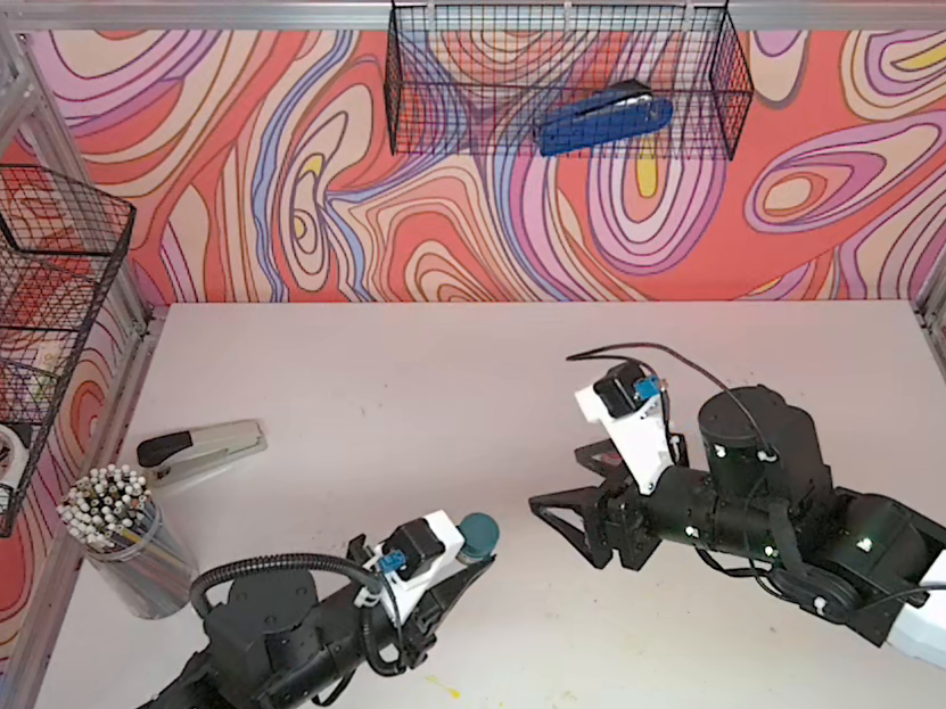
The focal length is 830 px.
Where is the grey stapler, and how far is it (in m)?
(219, 445), 1.049 m
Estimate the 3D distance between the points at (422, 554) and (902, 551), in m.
0.30
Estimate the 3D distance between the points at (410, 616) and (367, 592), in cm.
5.0
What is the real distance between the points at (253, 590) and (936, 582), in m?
0.42
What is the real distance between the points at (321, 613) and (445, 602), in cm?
12.4
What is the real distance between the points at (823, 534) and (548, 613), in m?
0.45
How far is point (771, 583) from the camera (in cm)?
53.3
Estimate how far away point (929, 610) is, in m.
0.48
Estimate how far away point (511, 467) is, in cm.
92.2
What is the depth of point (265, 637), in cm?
52.4
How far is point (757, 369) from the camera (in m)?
1.16
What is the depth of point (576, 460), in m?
0.72
